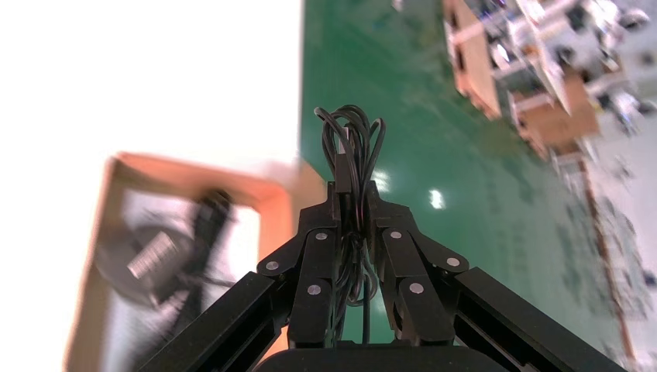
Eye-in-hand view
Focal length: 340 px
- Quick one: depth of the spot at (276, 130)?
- The depth is 49.3 centimetres.
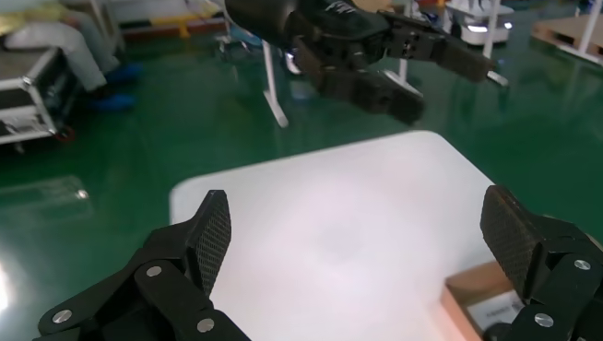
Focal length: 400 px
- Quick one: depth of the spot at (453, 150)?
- The depth is 85.4 centimetres.
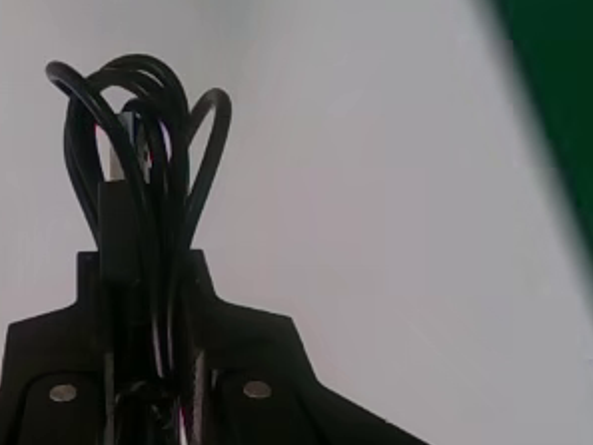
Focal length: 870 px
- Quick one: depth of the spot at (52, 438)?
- The depth is 9.8 centimetres.
